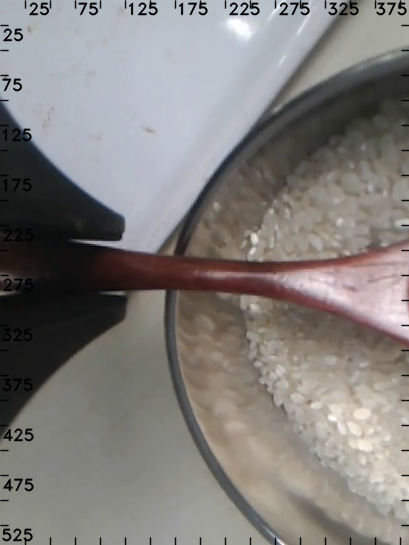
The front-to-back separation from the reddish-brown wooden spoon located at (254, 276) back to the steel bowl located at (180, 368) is 2.9cm.
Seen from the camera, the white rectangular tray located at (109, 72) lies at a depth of 18.1cm.
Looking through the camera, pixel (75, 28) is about 18.2cm away.
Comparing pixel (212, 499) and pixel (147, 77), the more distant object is pixel (212, 499).
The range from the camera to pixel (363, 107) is 10.0cm.
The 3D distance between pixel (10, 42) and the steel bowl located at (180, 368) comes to 15.9cm.
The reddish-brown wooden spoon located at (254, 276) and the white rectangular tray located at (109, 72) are 12.0cm apart.
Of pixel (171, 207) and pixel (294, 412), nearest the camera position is pixel (294, 412).
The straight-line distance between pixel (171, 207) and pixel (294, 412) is 8.8cm.
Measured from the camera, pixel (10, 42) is 20.0cm away.
